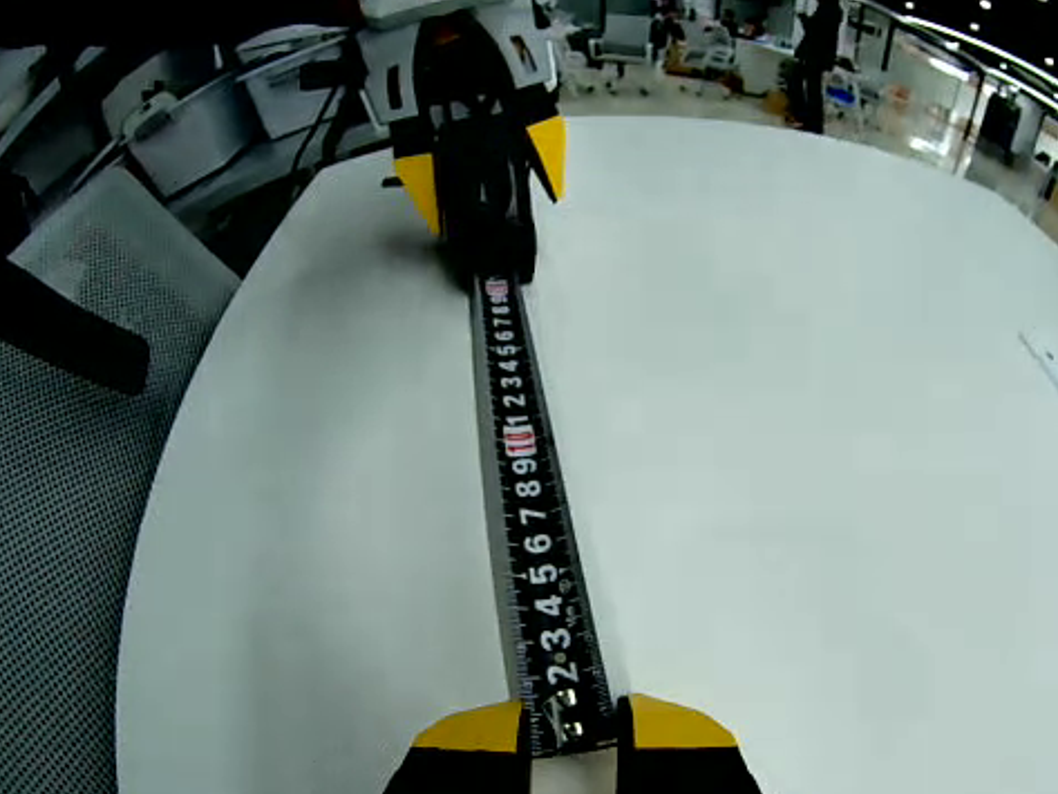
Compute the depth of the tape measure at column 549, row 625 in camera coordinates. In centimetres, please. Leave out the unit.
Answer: 12.9
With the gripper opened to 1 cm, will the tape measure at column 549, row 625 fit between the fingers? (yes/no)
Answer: No.
